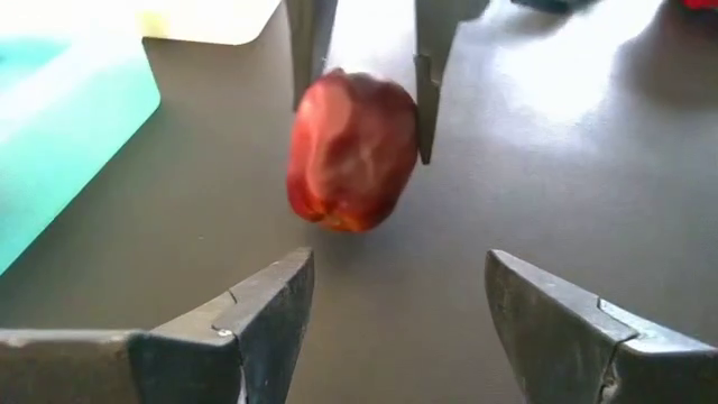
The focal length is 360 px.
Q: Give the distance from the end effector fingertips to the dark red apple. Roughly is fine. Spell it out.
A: Six centimetres.
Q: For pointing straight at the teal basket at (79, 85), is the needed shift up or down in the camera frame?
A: Up.
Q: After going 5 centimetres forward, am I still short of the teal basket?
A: Yes.
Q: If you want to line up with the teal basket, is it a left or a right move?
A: Left.
